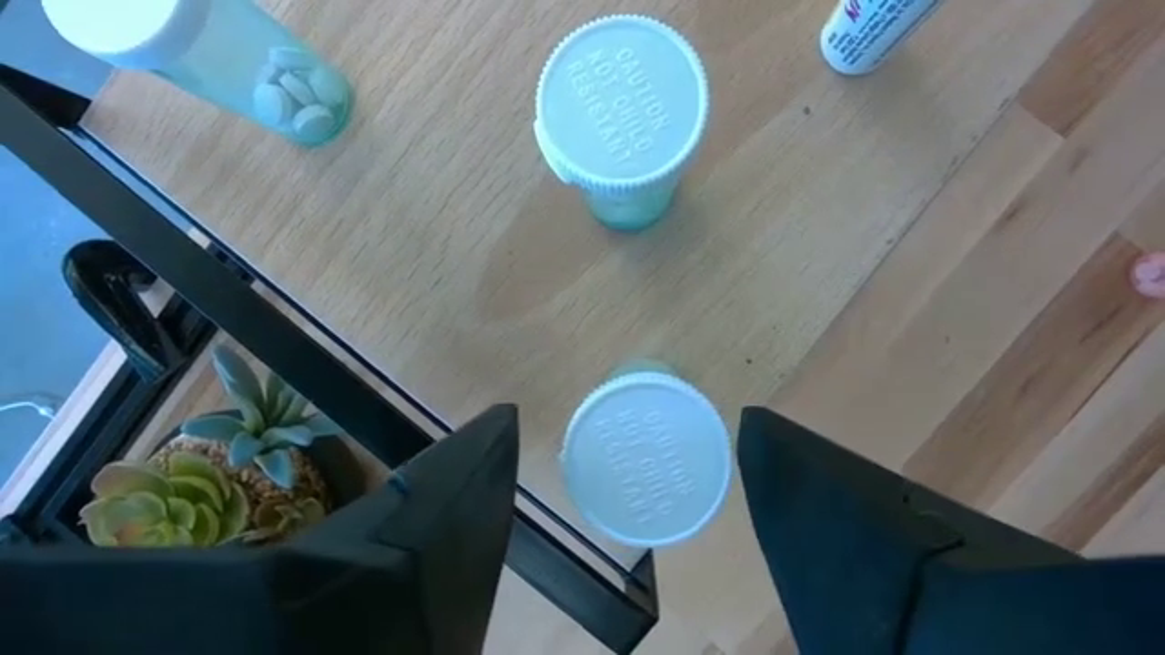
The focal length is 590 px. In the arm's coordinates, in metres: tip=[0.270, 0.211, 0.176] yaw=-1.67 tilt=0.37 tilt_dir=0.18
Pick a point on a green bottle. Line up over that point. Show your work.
Green bottle: pixel (647, 461)
Spot straight below the gripper: (640, 435)
Gap right in the image ≈ 0.001 m
Gap up in the image ≈ -0.001 m
Image right, in the arm's axes = (cos(yaw), sin(yaw)) = (cos(-1.67), sin(-1.67)) = (-0.099, -0.995)
Image up, in the arm's axes = (-sin(yaw), cos(yaw)) = (0.995, -0.099)
Move = gap right * image right + gap up * image up = 0.001 * (-0.099, -0.995) + (-0.001) * (0.995, -0.099) = (-0.001, -0.001) m
Goal = tip + move = (0.270, 0.211) + (-0.001, -0.001) = (0.269, 0.210) m
Distance to move = sqrt((-0.001)^2 + (-0.001)^2) = 0.001 m
Lined up to begin with (within 0.02 m)? 0.001 < 0.02, so yes
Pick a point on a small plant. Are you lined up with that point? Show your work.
Small plant: pixel (202, 481)
Spot straight below the gripper: (640, 435)
Gap right in the image ≈ -0.182 m
Gap up in the image ≈ -0.040 m
Image right, in the arm's axes = (cos(yaw), sin(yaw)) = (cos(-1.67), sin(-1.67)) = (-0.099, -0.995)
Image up, in the arm's axes = (-sin(yaw), cos(yaw)) = (0.995, -0.099)
Move = gap right * image right + gap up * image up = -0.182 * (-0.099, -0.995) + (-0.040) * (0.995, -0.099) = (-0.022, 0.185) m
Goal = tip + move = (0.270, 0.211) + (-0.022, 0.185) = (0.248, 0.396) m
Distance to move = sqrt((-0.022)^2 + 0.185^2) = 0.186 m
Lined up (within 0.02 m)? 0.186 >= 0.02, so no
